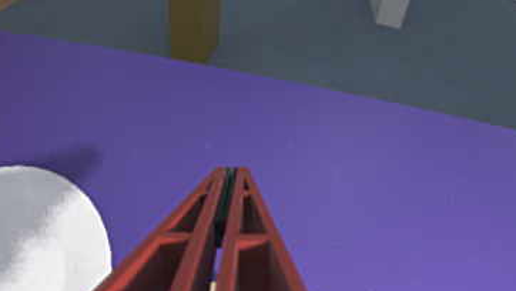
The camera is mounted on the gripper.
The separation between the fingertips and the plate at (0, 270) measures 0.33 metres.
The separation between the fingertips and pixel (224, 111) measures 0.37 metres.
The separation between the fingertips and pixel (157, 180) measures 0.29 metres.
The separation between the fingertips and pixel (81, 240) measures 0.27 metres.
